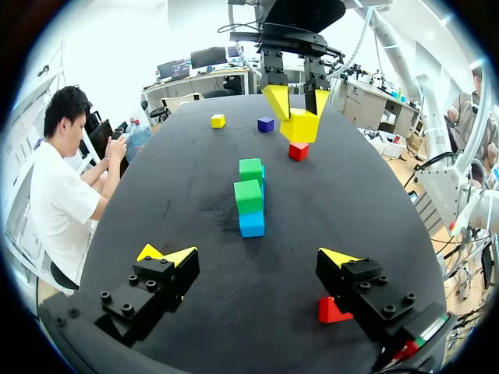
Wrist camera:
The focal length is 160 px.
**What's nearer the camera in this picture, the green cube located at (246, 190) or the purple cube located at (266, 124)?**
Closer: the green cube

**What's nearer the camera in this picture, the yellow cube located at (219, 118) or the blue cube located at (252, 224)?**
Closer: the blue cube

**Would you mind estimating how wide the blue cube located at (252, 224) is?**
Best guess: 29 mm.

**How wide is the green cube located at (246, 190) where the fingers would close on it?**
31 mm, roughly.

